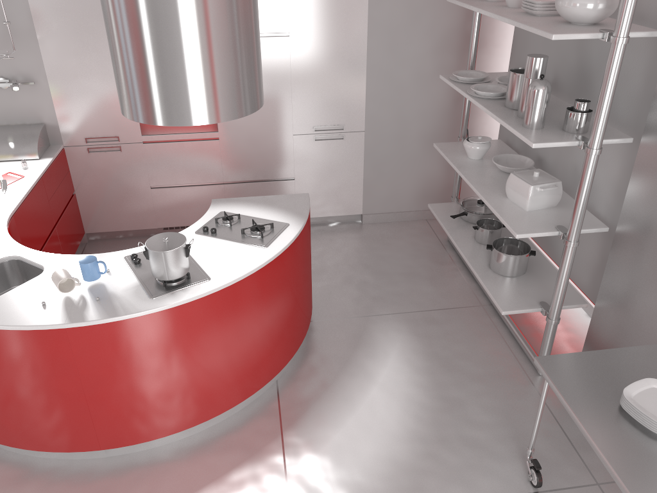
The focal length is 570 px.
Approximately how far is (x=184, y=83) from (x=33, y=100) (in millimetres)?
2606

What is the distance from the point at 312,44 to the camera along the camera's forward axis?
4.35 metres

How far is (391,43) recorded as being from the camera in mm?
4428

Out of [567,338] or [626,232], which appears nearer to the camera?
[626,232]

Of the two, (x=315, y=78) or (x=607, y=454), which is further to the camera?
(x=315, y=78)

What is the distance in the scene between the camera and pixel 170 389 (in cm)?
279

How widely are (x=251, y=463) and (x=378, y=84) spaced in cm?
304

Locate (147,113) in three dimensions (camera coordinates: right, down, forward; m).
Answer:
(-0.75, -0.55, 2.35)

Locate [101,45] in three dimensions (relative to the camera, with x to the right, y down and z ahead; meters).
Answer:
(-1.65, -1.46, 4.14)

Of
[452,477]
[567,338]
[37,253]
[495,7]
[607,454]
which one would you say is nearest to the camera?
[607,454]

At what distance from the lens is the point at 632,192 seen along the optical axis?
287 cm

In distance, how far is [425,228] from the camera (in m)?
5.08

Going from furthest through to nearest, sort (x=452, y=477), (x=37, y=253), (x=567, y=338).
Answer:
1. (x=567, y=338)
2. (x=37, y=253)
3. (x=452, y=477)

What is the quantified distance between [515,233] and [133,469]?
2325mm

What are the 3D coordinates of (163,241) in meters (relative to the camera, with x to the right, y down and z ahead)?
(-0.77, -0.03, 2.67)

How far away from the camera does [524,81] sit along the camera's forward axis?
10.1 ft

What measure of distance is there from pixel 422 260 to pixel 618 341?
1.78 m

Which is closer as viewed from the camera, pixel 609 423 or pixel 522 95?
pixel 609 423

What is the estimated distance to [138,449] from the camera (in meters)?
2.95

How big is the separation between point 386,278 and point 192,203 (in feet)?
5.85

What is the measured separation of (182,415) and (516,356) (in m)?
2.06

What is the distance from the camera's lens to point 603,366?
2.50m

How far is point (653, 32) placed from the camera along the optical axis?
2.61 m
